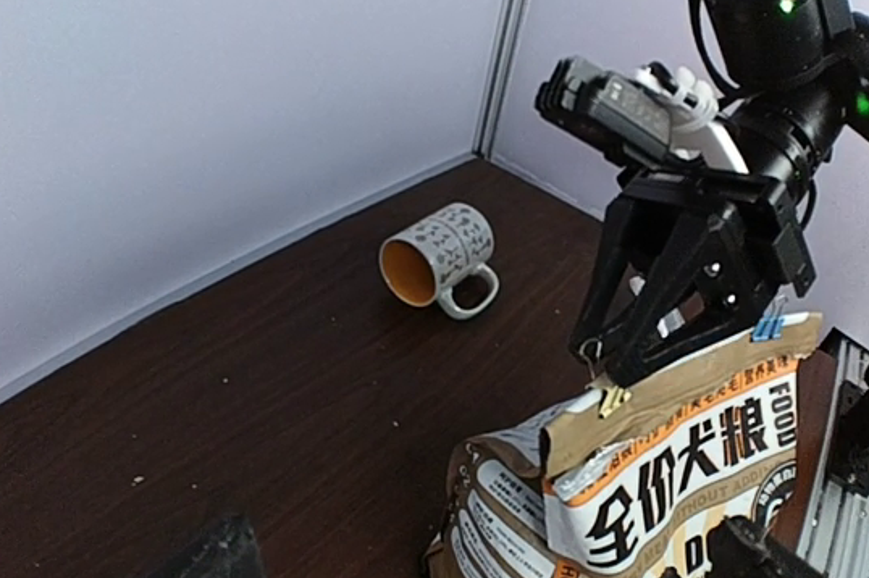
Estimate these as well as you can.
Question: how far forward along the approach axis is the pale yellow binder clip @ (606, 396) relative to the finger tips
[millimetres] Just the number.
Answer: 130

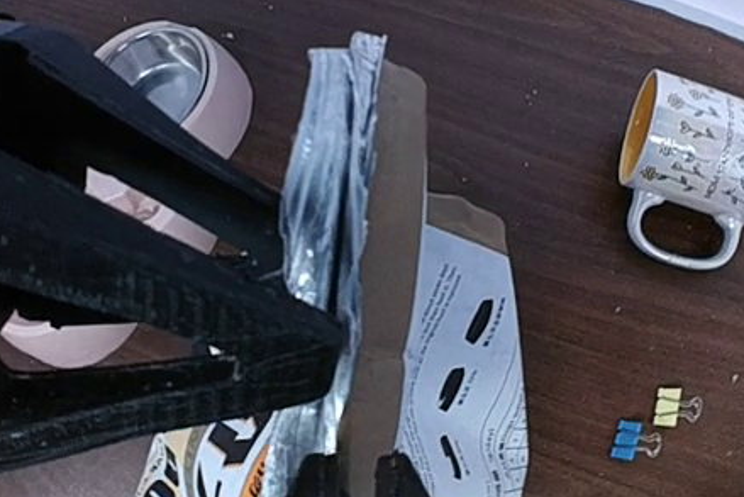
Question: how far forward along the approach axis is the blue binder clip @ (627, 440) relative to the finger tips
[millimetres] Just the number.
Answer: 159

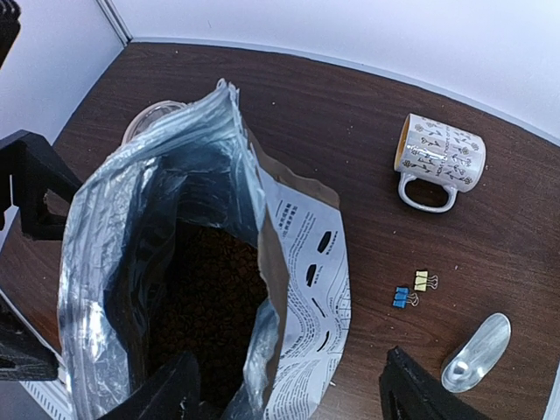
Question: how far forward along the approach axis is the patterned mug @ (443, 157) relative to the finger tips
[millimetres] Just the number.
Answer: 285

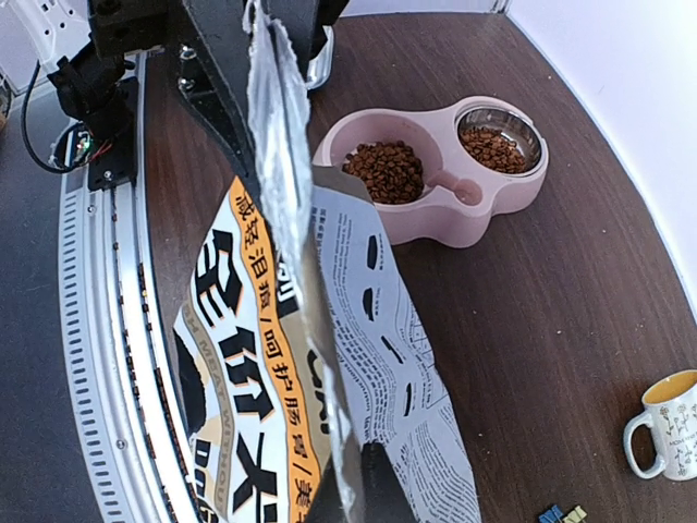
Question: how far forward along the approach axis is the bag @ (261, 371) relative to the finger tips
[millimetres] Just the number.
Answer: 40

